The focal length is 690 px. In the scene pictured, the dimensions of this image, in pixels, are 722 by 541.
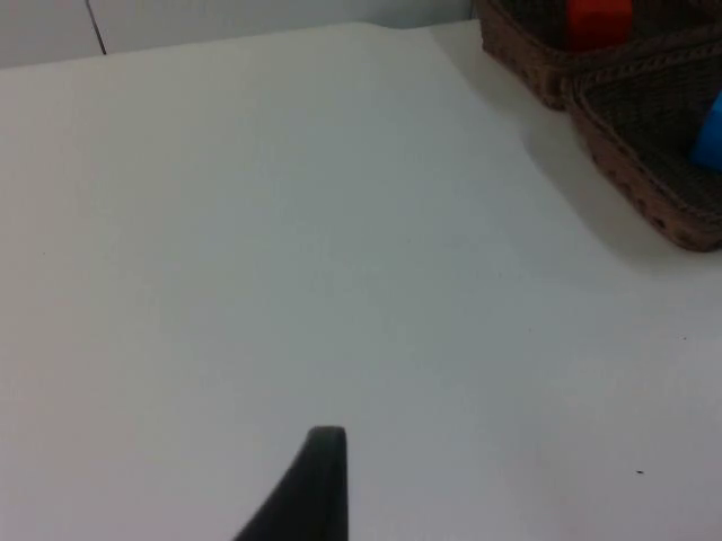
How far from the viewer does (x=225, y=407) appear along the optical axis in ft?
1.48

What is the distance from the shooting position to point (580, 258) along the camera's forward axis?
1.739 feet

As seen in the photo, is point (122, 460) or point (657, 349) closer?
point (122, 460)

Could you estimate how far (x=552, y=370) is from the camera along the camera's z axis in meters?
0.47

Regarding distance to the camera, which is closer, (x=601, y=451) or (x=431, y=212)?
(x=601, y=451)

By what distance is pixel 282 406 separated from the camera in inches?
17.71

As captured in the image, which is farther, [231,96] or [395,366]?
[231,96]

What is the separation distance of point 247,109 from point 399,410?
35.5cm

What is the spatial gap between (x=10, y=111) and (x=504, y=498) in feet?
1.88

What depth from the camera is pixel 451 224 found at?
557 millimetres

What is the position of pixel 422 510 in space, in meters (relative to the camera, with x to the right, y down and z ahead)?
(0.033, 0.132, 0.403)

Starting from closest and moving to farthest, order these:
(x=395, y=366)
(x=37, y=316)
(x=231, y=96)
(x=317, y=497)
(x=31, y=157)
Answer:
(x=317, y=497), (x=395, y=366), (x=37, y=316), (x=31, y=157), (x=231, y=96)

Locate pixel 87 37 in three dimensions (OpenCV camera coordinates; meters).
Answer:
(-0.281, -0.248, 0.706)

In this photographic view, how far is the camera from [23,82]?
69.7cm

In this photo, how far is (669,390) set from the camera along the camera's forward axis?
1.488 ft

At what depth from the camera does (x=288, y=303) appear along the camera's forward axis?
50.6cm

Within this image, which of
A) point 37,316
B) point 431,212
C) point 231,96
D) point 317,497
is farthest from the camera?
point 231,96

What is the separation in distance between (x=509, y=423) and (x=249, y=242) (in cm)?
24.4

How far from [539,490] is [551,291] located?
157 mm

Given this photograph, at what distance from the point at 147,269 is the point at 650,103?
44.3 centimetres

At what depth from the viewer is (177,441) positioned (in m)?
0.43

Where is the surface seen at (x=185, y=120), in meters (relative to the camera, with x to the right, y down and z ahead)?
(-0.169, -0.153, 0.653)

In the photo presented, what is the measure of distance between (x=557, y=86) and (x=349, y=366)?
32.6 centimetres
